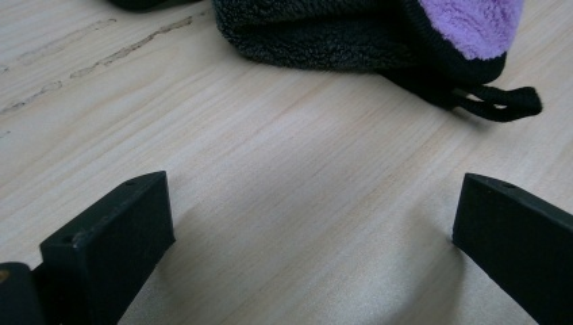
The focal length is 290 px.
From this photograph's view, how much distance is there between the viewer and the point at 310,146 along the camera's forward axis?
0.115 m

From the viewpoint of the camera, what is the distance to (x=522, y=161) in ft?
0.367

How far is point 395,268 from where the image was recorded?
9.4cm

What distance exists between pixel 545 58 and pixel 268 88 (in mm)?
131

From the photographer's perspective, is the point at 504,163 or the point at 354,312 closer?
the point at 354,312

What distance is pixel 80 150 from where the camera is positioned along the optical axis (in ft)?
0.367

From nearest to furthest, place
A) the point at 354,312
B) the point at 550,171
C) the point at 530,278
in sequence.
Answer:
1. the point at 530,278
2. the point at 354,312
3. the point at 550,171

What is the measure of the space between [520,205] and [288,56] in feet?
0.322

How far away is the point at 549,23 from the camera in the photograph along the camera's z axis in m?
0.147

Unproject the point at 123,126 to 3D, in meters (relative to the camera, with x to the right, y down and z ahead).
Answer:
(-0.065, -0.014, 0.117)

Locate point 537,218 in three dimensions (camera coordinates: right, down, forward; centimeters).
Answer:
(5.4, 1.2, 6.3)

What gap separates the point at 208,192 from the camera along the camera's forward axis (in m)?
0.105

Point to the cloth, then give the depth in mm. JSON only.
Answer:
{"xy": [323, 34], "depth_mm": 120}

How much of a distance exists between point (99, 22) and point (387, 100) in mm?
144

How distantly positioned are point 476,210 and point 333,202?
4.3 centimetres

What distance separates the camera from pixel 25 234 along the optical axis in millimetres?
98

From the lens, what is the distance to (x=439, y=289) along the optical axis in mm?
92

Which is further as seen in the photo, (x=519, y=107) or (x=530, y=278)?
(x=519, y=107)
